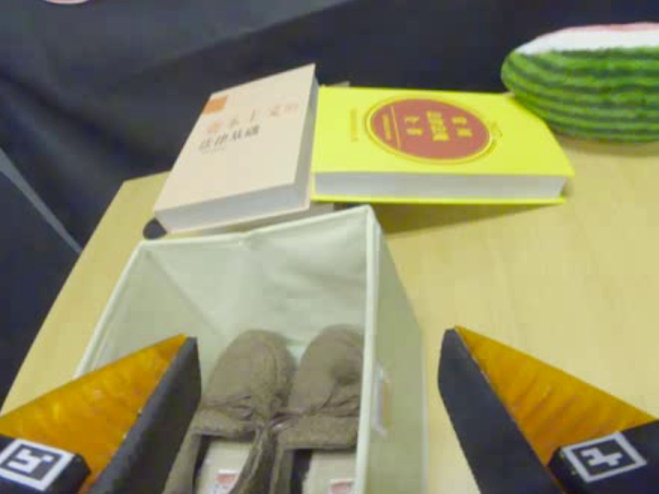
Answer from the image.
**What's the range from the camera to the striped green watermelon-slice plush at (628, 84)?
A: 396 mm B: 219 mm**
A

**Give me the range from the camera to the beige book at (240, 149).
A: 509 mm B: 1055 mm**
A

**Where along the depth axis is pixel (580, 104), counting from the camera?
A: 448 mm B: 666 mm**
A

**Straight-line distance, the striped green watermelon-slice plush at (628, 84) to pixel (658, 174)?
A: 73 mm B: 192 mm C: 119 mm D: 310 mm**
C

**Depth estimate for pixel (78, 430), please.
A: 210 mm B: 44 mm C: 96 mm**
C

